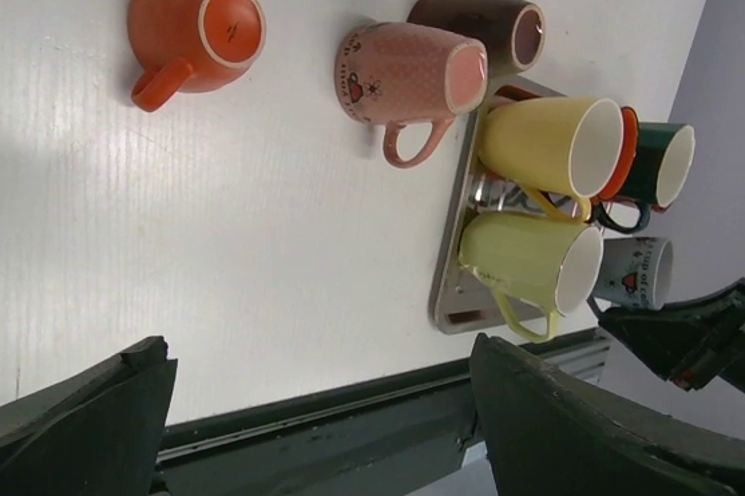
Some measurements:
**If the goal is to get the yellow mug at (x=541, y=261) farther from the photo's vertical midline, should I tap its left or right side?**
left

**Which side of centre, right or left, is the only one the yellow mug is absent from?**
left

